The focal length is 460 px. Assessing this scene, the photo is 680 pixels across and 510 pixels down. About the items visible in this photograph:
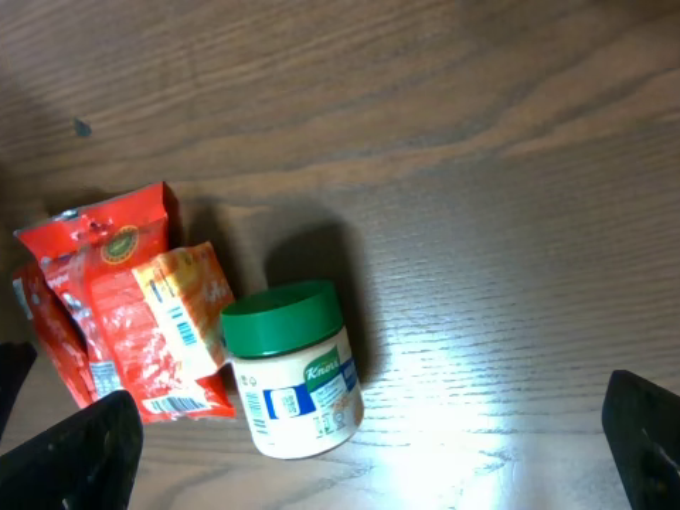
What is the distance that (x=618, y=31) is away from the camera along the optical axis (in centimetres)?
21.3

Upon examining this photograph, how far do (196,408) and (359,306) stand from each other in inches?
5.03

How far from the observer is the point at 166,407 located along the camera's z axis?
0.308 m

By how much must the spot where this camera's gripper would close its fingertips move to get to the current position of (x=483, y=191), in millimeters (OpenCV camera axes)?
(75, -69, 152)

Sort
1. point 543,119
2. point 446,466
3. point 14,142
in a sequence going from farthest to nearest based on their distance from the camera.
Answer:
point 14,142, point 446,466, point 543,119

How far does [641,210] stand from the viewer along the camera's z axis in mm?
225

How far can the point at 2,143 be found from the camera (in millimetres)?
346

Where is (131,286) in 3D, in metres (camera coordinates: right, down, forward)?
(-0.128, 0.019, 0.286)

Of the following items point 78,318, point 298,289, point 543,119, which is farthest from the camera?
point 78,318

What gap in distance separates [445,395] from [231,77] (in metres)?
0.233

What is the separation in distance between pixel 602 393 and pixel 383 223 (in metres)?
0.156

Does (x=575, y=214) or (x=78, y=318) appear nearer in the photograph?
(x=575, y=214)

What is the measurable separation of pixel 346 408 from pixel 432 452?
0.268 ft

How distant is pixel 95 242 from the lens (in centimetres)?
31.3

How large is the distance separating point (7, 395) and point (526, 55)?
1.316ft

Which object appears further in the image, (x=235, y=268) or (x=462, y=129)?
(x=235, y=268)

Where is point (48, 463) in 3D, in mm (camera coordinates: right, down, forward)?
(-44, 32, 72)

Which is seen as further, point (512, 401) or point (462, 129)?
point (512, 401)

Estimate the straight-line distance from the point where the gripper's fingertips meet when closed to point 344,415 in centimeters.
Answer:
16.0

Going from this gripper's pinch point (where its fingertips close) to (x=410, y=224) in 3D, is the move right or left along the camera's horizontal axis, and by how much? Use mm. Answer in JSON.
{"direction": "right", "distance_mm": 37}

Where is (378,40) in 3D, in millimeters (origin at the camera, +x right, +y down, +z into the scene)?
(21, -117, 248)

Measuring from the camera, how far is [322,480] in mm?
320

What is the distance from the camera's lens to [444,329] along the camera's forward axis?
0.887ft

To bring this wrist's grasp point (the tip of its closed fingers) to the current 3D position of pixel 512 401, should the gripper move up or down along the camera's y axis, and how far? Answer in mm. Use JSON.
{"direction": "down", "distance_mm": 52}

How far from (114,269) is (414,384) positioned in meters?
0.201

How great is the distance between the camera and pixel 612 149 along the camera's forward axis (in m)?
0.224

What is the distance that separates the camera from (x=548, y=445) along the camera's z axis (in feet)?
0.869
